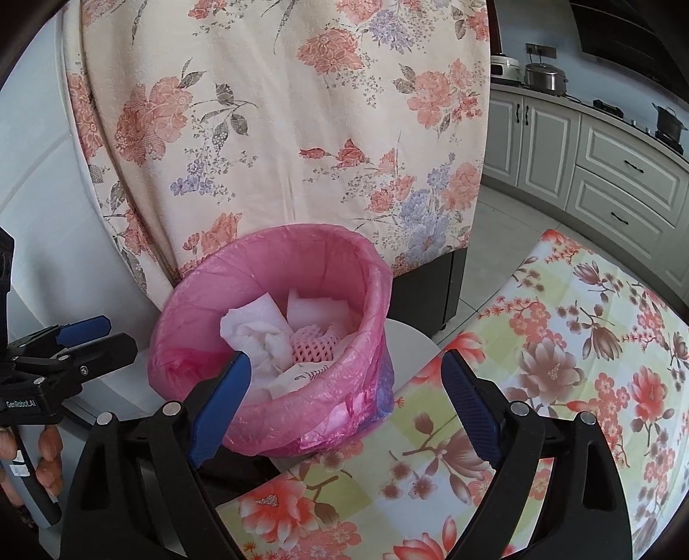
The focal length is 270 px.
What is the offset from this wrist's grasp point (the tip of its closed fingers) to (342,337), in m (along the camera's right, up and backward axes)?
(-0.005, -0.025, -0.178)

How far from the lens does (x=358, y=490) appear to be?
0.166 meters

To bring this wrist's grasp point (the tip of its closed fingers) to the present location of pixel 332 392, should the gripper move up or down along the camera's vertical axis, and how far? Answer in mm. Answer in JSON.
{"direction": "down", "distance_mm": 33}

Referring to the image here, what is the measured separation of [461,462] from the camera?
0.165 meters

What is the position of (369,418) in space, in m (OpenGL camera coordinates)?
(0.020, -0.112, -0.201)

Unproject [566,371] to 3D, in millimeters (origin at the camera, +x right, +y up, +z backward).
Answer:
(222, -87, -188)

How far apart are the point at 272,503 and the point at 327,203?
1.238 feet

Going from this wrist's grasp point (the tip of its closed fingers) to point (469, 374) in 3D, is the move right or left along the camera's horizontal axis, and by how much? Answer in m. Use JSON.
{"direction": "right", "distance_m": 0.045}

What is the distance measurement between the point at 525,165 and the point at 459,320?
3.818 ft

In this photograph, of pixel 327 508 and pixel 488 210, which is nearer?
pixel 327 508

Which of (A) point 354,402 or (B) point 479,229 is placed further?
(B) point 479,229

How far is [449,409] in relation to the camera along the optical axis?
201mm

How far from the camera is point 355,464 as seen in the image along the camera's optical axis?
18.4cm

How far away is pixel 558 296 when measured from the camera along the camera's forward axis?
0.250 m

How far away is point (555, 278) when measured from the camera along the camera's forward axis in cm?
26.8

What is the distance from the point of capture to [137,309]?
27.2 centimetres

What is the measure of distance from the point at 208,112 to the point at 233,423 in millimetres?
311

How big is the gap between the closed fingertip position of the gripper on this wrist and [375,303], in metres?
0.079

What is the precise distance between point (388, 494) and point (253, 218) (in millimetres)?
349

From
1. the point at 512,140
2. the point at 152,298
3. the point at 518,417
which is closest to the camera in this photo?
the point at 518,417

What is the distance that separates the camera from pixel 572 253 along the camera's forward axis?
0.950ft

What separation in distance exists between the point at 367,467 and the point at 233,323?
7.91 inches

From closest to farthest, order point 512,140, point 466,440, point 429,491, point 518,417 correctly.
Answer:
point 518,417
point 429,491
point 466,440
point 512,140

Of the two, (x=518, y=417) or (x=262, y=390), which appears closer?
(x=518, y=417)

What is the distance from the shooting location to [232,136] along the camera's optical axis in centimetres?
26.2

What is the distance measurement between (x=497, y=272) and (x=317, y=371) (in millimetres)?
1148

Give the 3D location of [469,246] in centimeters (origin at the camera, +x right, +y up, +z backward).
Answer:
(63.6, 19.9, -126.2)
